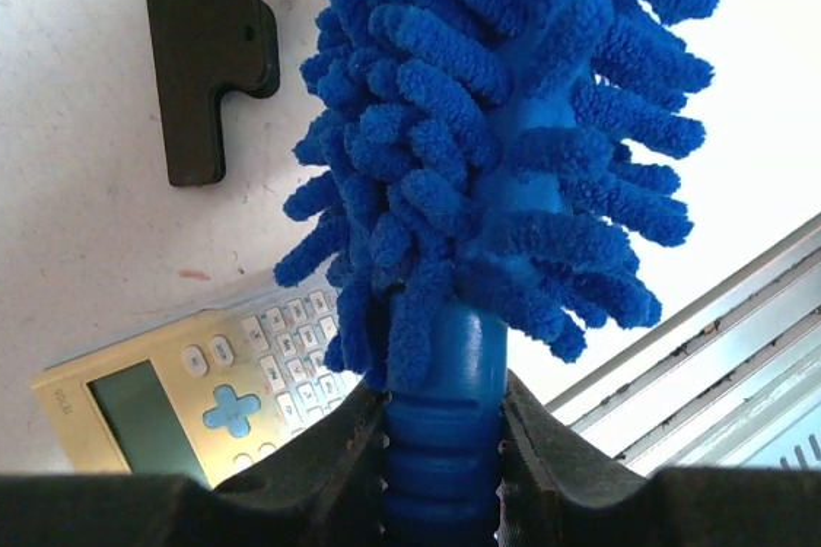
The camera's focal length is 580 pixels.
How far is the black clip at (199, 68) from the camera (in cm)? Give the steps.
Physical span ≈ 4.4 cm
Opposite edges: (157, 74), (277, 60)
Span in pixels = √((277 − 157)² + (74 − 60)²) = 121 px
Depth = focal length × physical span / span in pixels = 580 × 4.4 / 121 = 21.1 cm
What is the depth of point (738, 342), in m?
0.301
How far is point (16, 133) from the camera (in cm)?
20.2
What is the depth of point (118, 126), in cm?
21.1
